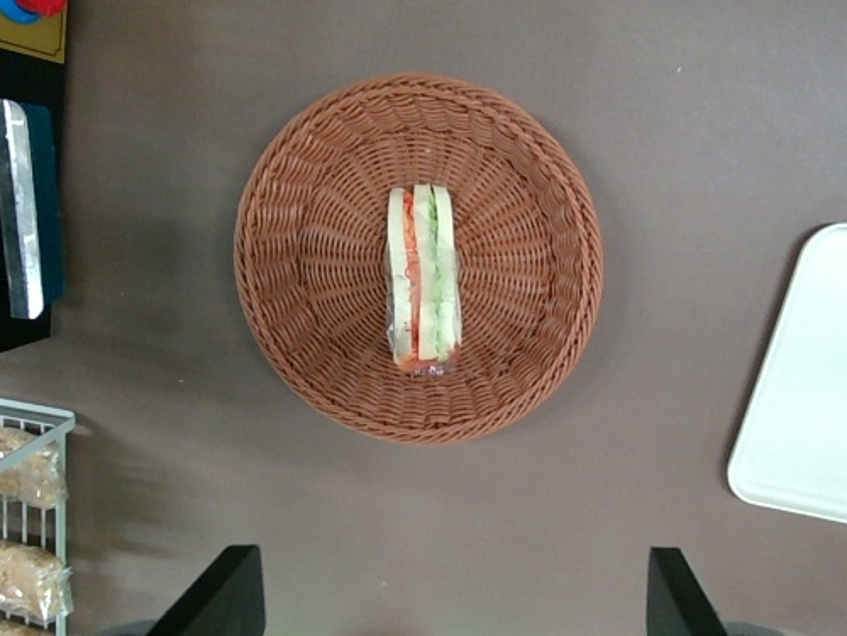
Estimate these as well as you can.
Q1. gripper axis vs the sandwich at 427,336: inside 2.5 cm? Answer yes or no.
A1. no

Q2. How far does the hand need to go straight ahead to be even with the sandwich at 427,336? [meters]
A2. Approximately 0.309 m.

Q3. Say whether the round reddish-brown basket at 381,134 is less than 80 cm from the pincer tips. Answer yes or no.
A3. yes

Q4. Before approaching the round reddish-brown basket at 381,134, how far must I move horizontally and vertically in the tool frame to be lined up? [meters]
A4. 0.089 m left; 0.159 m up.

